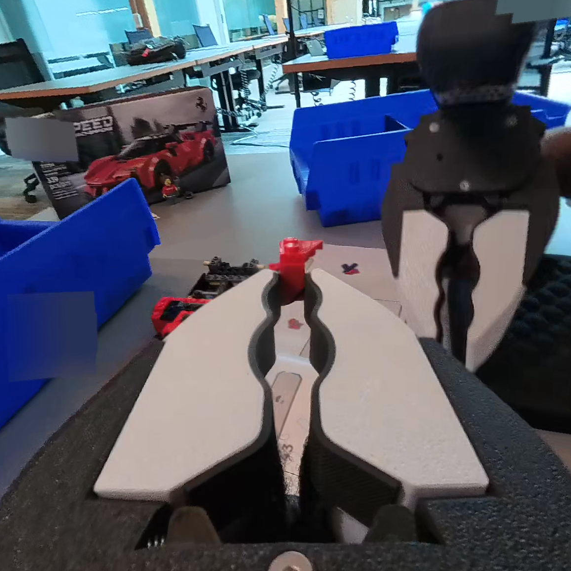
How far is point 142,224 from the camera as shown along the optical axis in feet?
1.28

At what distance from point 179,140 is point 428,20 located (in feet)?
1.66

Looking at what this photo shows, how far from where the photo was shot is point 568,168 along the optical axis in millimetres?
281

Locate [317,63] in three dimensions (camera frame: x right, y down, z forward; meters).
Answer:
(0.134, -0.923, 1.703)

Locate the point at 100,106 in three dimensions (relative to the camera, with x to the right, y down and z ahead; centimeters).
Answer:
(-25.0, -24.2, 55.7)

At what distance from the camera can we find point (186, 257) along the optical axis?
461 millimetres

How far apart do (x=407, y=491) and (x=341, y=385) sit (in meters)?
0.03

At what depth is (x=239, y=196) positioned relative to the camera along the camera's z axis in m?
0.62

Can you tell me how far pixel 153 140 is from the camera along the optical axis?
1.953 feet

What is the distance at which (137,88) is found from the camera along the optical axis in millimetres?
2551

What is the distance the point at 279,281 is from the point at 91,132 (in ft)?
1.81

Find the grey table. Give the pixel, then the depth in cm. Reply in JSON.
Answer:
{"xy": [254, 216], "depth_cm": 54.2}

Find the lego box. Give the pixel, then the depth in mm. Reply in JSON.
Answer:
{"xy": [136, 149], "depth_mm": 590}

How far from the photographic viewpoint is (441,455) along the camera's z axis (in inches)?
2.64

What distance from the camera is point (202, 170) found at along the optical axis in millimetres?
642
